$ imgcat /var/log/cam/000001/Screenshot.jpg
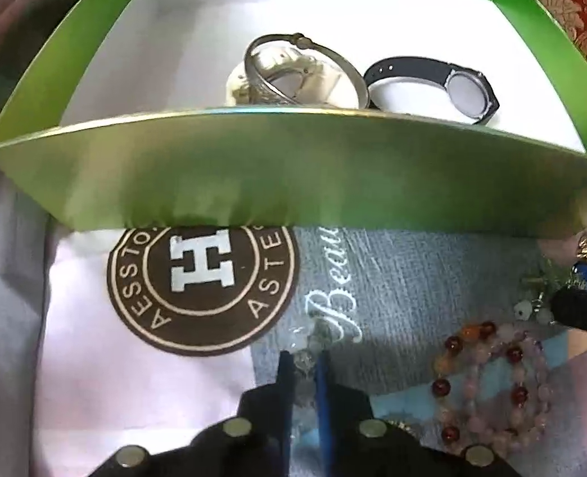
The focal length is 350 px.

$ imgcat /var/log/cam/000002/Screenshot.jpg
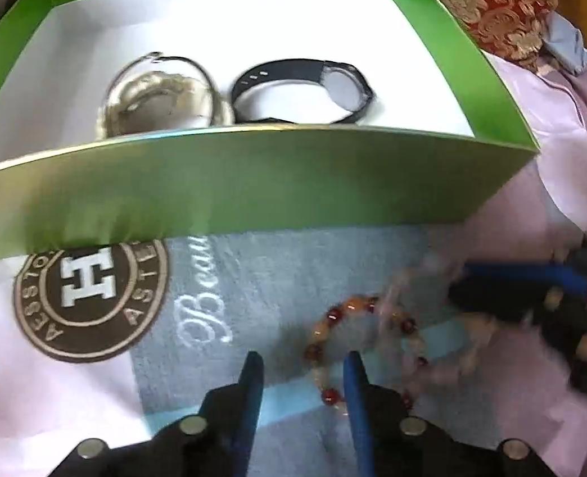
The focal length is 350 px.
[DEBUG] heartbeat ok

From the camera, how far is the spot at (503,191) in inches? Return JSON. {"answer_in": 7.7}
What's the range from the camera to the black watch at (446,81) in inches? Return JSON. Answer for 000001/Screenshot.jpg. {"answer_in": 7.0}
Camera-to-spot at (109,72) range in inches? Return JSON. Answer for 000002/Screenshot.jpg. {"answer_in": 7.7}
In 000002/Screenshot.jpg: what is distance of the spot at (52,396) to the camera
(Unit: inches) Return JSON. {"answer_in": 4.4}
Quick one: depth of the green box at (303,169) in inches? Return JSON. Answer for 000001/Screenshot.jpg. {"answer_in": 4.3}
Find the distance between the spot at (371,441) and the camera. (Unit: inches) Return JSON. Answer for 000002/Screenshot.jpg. {"answer_in": 2.8}
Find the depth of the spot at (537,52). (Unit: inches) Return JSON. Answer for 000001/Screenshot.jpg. {"answer_in": 6.5}
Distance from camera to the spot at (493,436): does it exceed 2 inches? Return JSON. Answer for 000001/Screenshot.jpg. {"answer": true}
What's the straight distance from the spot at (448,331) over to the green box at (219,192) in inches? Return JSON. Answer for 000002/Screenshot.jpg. {"answer_in": 4.9}
